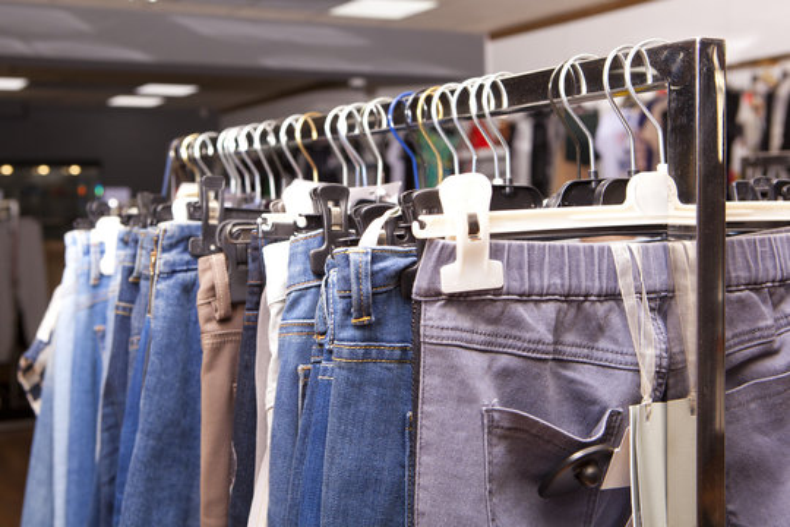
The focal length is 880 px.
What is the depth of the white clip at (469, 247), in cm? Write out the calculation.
Opposite edges: (463, 173), (473, 291)
Actual size ≈ 10.9 cm
Size in pixels = √((473 − 463)² + (291 − 173)²) = 118 px
Depth = focal length × actual size ÷ size in pixels = 880 × 10.9 ÷ 118 = 81.3 cm
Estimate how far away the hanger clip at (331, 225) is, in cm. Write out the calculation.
Opposite edges: (323, 184), (321, 277)
Actual size ≈ 12.1 cm
Size in pixels = √((323 − 321)² + (277 − 184)²) = 93 px
Depth = focal length × actual size ÷ size in pixels = 880 × 12.1 ÷ 93 = 114.5 cm
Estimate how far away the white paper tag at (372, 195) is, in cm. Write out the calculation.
Opposite edges: (348, 198), (400, 191)
Actual size ≈ 8.9 cm
Size in pixels = √((400 − 348)² + (198 − 191)²) = 52 px
Depth = focal length × actual size ÷ size in pixels = 880 × 8.9 ÷ 52 = 150.6 cm
